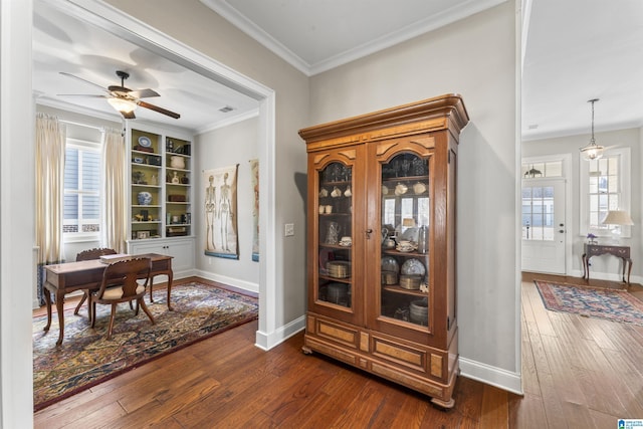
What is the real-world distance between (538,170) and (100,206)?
8.58m

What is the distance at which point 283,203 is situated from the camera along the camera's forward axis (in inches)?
108

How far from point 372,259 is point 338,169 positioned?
0.83 meters

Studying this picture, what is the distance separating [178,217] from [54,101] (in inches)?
99.0

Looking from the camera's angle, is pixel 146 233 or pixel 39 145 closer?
pixel 39 145

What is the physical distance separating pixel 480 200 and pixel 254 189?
11.1ft

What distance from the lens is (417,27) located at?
7.72 ft

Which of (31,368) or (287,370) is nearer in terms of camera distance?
(31,368)

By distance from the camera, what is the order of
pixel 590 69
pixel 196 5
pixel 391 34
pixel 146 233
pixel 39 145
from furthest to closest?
1. pixel 146 233
2. pixel 39 145
3. pixel 590 69
4. pixel 391 34
5. pixel 196 5

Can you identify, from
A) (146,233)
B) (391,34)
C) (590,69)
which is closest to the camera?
(391,34)

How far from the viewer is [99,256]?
345cm

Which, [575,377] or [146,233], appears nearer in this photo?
[575,377]

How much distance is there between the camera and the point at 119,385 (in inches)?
80.8

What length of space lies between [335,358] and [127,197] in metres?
4.51

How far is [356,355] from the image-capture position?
2.17 m

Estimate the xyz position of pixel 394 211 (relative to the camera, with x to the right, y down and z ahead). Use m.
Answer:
(0.57, -0.02, 2.10)

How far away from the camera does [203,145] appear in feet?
17.8

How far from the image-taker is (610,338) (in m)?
2.78

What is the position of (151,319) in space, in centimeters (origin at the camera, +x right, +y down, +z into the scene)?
(-198, 123, 312)

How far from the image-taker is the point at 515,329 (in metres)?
1.98

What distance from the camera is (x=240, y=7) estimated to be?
7.09 ft

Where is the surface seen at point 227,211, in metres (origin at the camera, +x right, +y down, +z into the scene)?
(-1.73, -0.06, 4.93)

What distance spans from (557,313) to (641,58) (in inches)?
120
